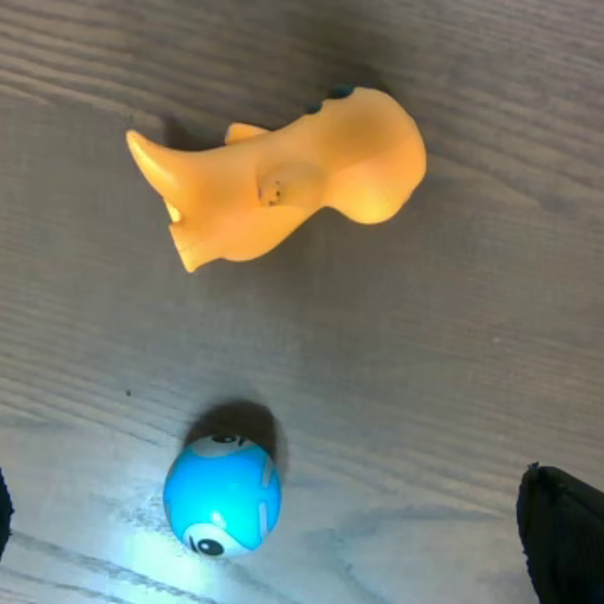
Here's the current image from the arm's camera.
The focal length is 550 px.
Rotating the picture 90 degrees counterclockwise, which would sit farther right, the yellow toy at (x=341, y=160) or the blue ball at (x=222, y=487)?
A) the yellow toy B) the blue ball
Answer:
B)
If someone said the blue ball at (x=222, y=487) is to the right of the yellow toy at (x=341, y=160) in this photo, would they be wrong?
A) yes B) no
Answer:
A)
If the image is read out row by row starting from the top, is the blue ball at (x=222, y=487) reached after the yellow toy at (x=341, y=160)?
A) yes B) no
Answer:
A)
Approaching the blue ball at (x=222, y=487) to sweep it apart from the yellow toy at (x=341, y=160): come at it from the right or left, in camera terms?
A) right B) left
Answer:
A)
